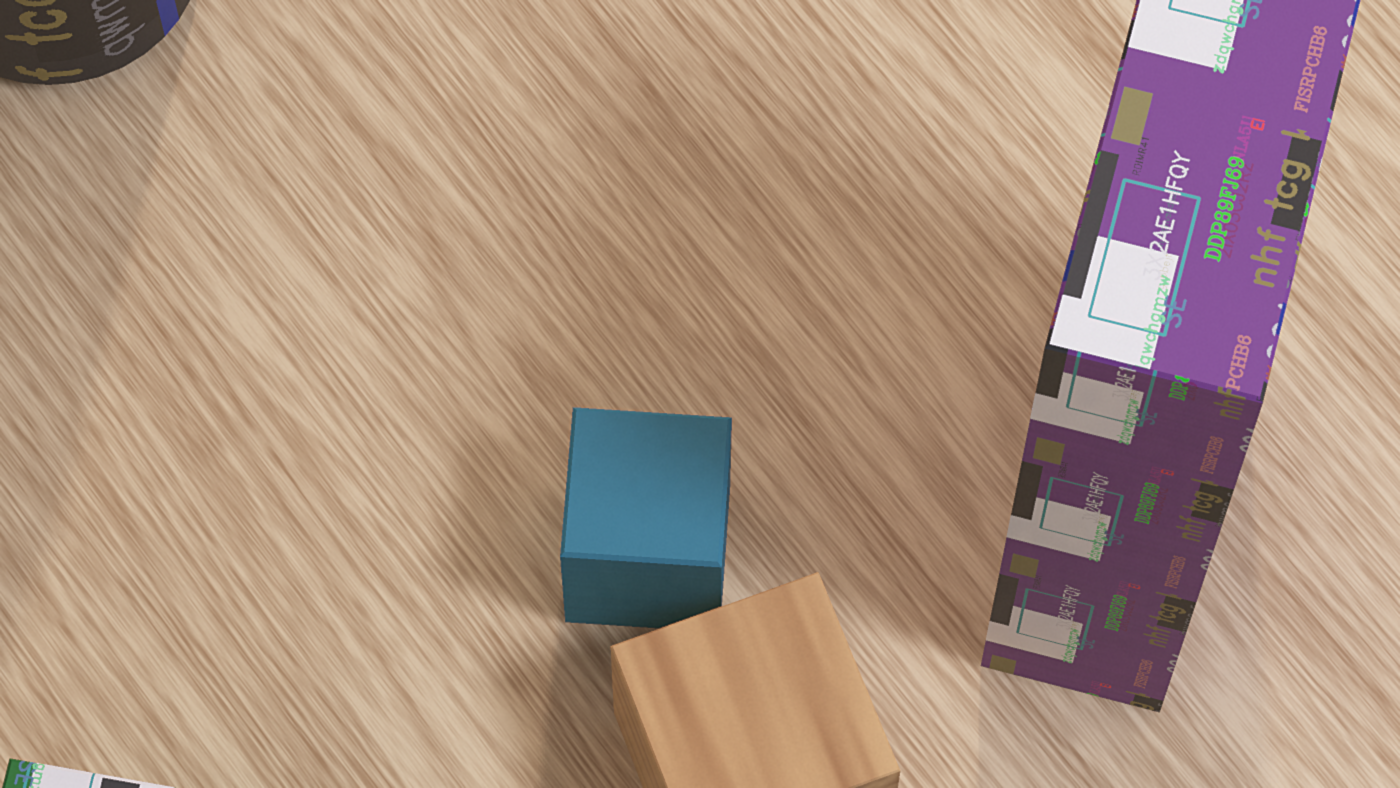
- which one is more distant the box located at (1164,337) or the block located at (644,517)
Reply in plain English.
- Looks like the block.
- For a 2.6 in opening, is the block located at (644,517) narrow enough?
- Yep
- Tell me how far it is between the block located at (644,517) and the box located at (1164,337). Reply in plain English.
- About 7 in apart.
